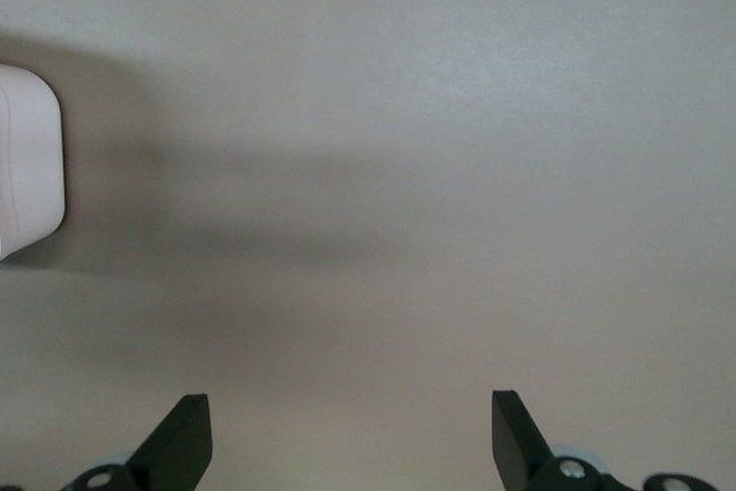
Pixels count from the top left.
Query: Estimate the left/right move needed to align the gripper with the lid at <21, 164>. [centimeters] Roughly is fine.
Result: 32 cm to the left
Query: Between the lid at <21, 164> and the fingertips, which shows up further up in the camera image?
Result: The lid at <21, 164>
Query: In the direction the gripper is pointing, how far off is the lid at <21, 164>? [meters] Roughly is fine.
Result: Approx. 0.29 m
